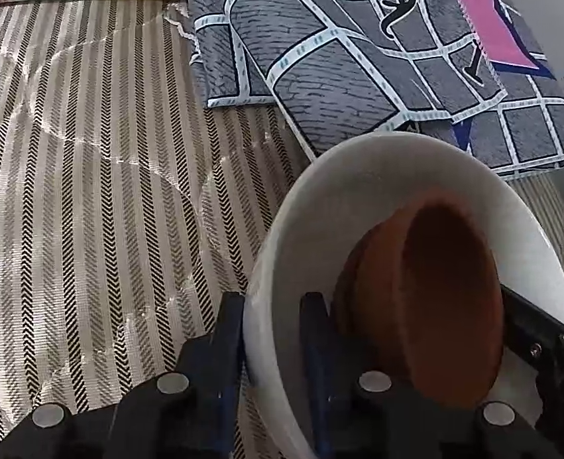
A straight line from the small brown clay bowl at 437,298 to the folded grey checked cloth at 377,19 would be 15.4 centimetres long.
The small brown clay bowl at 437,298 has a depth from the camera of 13.1 centimetres.
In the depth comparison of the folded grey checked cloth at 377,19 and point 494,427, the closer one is point 494,427.
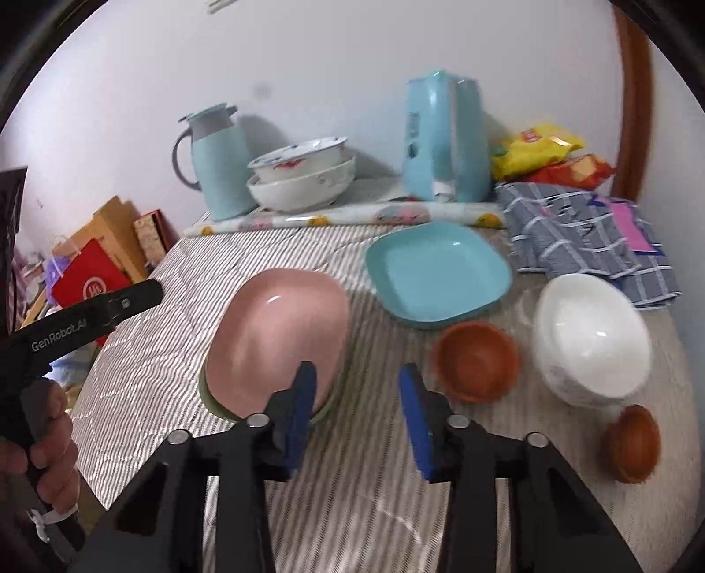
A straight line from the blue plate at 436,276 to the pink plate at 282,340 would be 17.7 centimetres long.
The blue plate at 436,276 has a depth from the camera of 29.0 centimetres.
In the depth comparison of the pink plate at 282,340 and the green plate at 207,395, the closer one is the green plate.
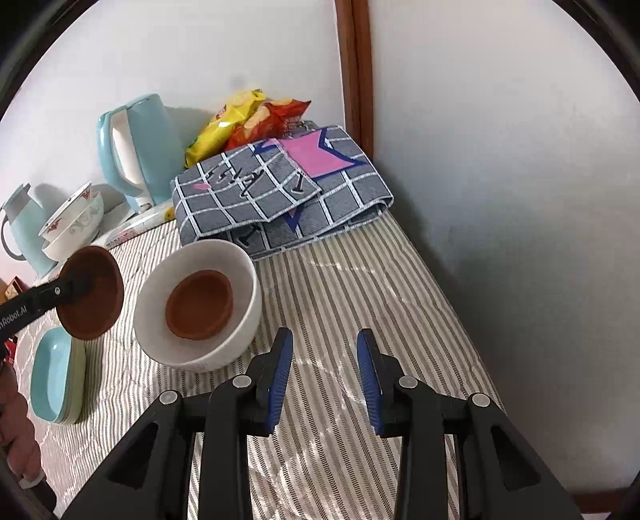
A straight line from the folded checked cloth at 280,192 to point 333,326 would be 17.6 centimetres long.
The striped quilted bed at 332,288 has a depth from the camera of 24.2 centimetres.
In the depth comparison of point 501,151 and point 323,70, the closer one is point 501,151.
